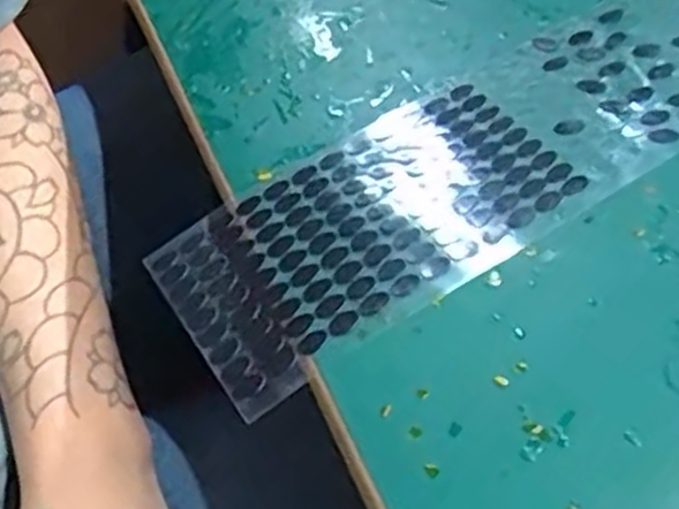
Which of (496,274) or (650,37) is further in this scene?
(650,37)

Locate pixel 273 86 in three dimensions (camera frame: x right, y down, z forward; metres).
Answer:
(-0.029, -0.073, 0.360)

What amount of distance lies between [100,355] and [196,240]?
0.08m

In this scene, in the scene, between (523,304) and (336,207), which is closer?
(523,304)

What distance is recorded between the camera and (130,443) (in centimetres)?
34.9

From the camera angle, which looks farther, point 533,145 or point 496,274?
point 533,145

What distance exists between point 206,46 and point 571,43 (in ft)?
0.52

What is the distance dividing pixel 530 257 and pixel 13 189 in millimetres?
225

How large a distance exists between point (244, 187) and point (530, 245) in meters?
0.11

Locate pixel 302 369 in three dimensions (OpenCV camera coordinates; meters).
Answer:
(-0.012, 0.036, 0.271)

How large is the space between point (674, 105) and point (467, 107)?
0.08 metres

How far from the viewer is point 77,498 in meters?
0.33

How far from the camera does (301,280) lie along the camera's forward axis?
290 mm

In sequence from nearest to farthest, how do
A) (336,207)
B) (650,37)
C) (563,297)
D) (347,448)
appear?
(347,448) → (563,297) → (336,207) → (650,37)

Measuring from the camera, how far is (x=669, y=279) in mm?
276

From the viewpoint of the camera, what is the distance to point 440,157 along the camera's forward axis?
0.32m

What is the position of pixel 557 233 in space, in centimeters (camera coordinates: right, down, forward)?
(7.5, -0.8, 29.1)

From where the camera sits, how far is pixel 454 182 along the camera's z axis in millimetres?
313

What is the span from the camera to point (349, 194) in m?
0.31

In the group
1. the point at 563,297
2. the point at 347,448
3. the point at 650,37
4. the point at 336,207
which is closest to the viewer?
the point at 347,448

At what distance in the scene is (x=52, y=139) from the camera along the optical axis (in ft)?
1.27

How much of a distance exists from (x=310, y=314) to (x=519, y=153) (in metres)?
0.10

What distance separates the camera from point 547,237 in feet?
0.95
